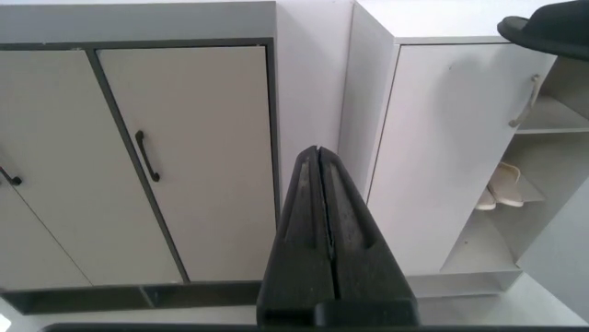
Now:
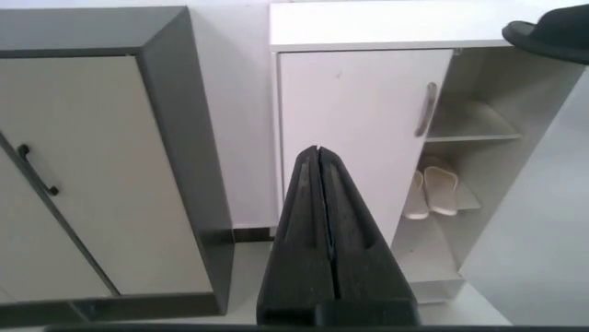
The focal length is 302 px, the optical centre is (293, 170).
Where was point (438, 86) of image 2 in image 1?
[542, 78]
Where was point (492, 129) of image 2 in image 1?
[567, 123]
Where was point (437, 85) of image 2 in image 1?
[541, 77]
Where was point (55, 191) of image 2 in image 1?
[157, 177]
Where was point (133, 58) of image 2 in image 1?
[263, 48]
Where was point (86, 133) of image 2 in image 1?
[202, 120]
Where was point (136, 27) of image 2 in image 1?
[249, 20]
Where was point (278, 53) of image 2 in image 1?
[400, 46]
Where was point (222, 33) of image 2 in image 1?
[303, 28]
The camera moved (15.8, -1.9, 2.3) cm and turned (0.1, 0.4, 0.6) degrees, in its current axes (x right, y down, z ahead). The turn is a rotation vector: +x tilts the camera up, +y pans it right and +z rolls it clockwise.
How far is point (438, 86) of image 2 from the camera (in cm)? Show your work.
Same point in image 1: (542, 78)
Lens distortion: small
With the camera's turn undone = (542, 78) rotated by (-0.1, -0.4, -0.6) degrees = (537, 77)
Parallax in x = 537 − 438 = 99 px
Pixels from centre = 537 − 293 = 244 px
Depth = (focal length × move right − pixels from centre × move ahead) ÷ parallax = (302 × 15.8 − 244 × 2.3) ÷ 99 = (4771.6 − 561.2) ÷ 99 = 4210.4 ÷ 99 = 42.5 cm
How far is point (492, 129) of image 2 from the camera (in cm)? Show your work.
Same point in image 1: (567, 123)
Lens distortion: small
With the camera's turn undone = (567, 123) rotated by (-0.1, -0.4, -0.6) degrees = (563, 121)
Parallax in x = 563 − 492 = 71 px
Pixels from centre = 563 − 293 = 270 px
Depth = (focal length × move right − pixels from centre × move ahead) ÷ parallax = (302 × 15.8 − 270 × 2.3) ÷ 71 = (4771.6 − 621) ÷ 71 = 4150.6 ÷ 71 = 58.5 cm
